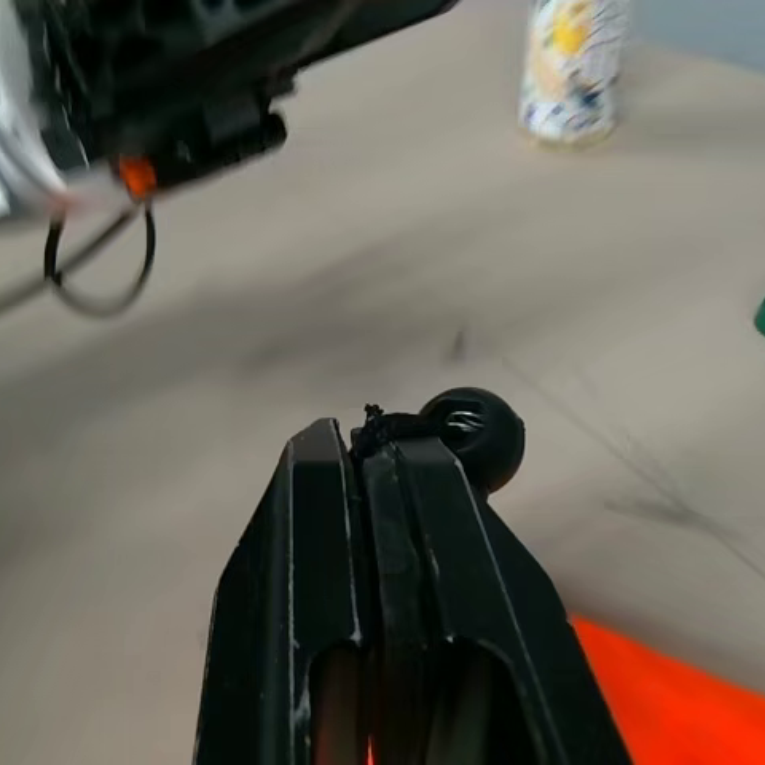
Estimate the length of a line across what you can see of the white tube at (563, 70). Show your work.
Real span: about 6.3 cm
Endpoints: (525, 66), (617, 76)
Apparent span = sqrt((617 - 525)^2 + (76 - 66)^2) = 93 px
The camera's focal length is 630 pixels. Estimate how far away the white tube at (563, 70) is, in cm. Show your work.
Depth = focal length * real span / apparent span = 630 * 6.3 / 93 = 42.7 cm
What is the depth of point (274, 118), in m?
0.153
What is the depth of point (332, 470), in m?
0.076
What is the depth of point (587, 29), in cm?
41.5
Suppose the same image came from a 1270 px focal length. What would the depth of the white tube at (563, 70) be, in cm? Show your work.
Depth = focal length * real span / apparent span = 1270 * 6.3 / 93 = 86.0 cm
